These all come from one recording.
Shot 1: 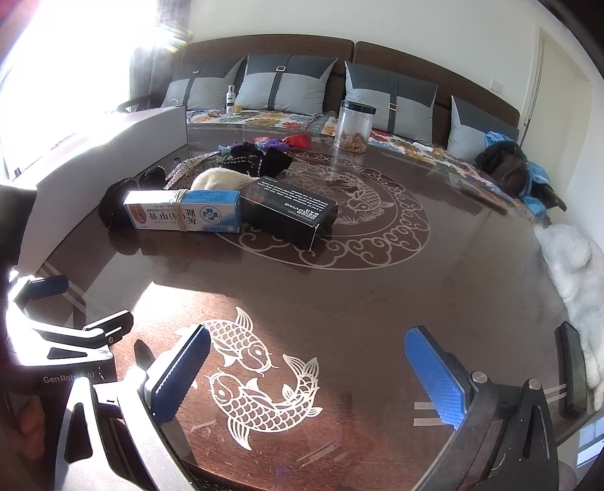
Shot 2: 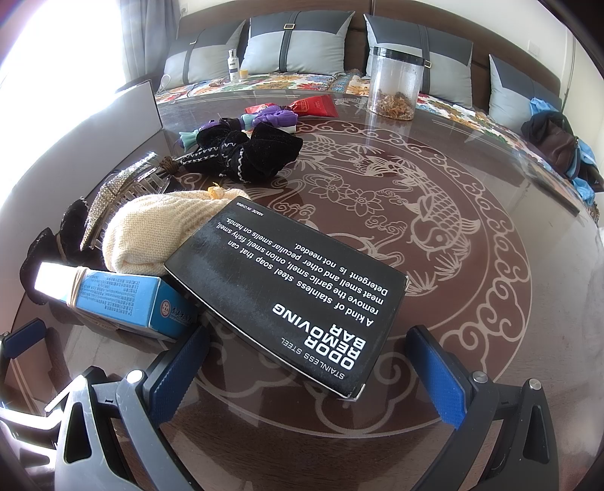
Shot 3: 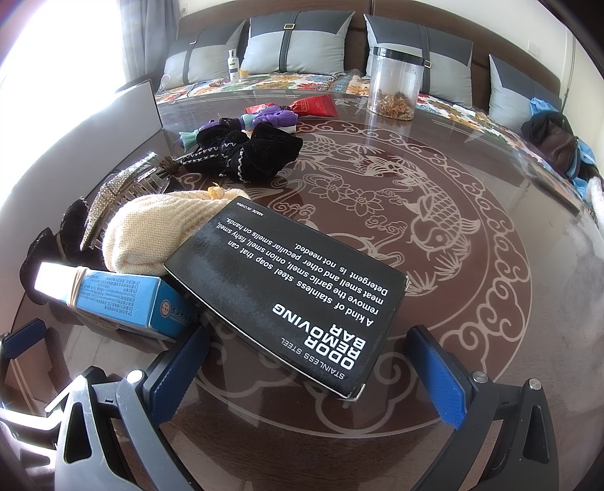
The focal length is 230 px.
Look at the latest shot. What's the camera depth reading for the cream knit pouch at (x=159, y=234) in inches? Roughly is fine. Its depth is about 4 in.
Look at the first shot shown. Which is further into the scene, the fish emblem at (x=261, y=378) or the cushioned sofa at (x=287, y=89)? The farther one is the cushioned sofa.
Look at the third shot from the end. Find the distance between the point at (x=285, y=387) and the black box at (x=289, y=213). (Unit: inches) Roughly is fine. Around 6 in, point to point.
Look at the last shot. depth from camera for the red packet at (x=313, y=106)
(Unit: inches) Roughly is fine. The camera is 11 in from the red packet at (x=313, y=106).
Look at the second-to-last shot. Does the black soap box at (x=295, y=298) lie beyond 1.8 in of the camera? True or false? true
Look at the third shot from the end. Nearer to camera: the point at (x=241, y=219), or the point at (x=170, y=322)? The point at (x=170, y=322) sits closer.
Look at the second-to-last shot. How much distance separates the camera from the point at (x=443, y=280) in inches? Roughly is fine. About 5 in.
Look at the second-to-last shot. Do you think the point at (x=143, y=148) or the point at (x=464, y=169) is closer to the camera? The point at (x=464, y=169) is nearer the lens.
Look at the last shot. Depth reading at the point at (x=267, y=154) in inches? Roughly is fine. I'd say 6 in.
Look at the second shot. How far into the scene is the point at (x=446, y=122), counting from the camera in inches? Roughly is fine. That's 13 in.
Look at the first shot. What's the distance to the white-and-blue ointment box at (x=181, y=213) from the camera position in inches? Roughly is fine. Somewhere near 8 in.
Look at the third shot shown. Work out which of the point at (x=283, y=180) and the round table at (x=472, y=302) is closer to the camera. The closer one is the round table at (x=472, y=302).
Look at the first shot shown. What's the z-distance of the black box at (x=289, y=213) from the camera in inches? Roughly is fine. I'd say 9 in.
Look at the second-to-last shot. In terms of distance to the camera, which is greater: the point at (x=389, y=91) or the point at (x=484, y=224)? Probably the point at (x=389, y=91).
